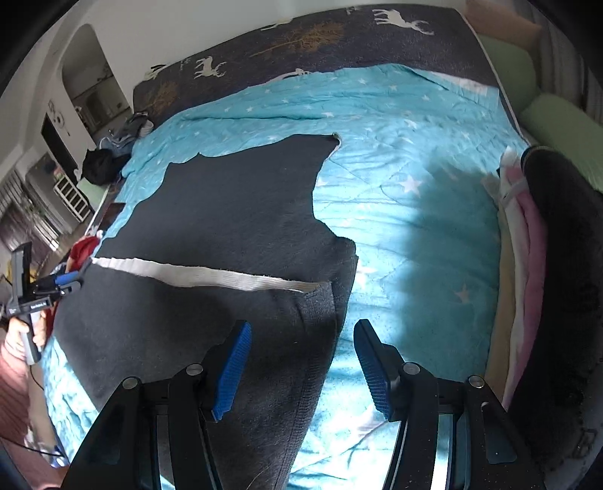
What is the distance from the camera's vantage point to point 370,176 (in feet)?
0.793

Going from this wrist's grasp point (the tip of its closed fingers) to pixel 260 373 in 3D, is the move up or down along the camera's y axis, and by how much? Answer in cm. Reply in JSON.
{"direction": "down", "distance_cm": 3.0}

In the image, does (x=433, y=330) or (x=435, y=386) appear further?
(x=433, y=330)

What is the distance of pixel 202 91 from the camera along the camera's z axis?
0.839 m

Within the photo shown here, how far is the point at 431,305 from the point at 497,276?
3.80 inches

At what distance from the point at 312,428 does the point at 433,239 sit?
0.591 feet

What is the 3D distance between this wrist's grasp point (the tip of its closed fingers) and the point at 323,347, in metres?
0.016

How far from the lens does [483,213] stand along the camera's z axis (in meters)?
0.209

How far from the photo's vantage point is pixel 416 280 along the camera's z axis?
0.165 meters

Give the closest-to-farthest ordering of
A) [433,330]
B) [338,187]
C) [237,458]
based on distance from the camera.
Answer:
1. [237,458]
2. [433,330]
3. [338,187]

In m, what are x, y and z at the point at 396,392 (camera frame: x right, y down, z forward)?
(0.032, 0.043, 0.066)

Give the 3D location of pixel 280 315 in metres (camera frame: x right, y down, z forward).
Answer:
(-0.015, 0.033, 0.153)

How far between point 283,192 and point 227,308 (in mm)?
139

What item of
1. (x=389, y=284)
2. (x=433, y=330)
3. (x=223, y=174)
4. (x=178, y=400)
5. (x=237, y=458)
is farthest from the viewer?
(x=223, y=174)

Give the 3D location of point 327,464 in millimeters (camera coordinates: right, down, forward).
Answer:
(14, 116, 99)

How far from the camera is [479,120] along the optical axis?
1.372 feet

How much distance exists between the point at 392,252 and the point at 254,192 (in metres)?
0.168

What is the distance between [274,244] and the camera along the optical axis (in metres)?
0.197

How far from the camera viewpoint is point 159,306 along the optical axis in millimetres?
185

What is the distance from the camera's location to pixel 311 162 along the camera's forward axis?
279 millimetres

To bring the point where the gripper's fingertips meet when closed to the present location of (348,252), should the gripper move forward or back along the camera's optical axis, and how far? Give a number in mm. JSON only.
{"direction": "forward", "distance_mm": 42}

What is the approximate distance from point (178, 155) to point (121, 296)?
719mm

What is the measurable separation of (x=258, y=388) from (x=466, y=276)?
0.614 feet

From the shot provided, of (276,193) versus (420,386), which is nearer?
(420,386)

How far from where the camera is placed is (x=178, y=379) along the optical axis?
0.221 ft

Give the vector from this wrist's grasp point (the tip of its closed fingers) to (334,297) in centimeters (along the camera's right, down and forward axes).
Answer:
(1.9, -1.6, 2.4)
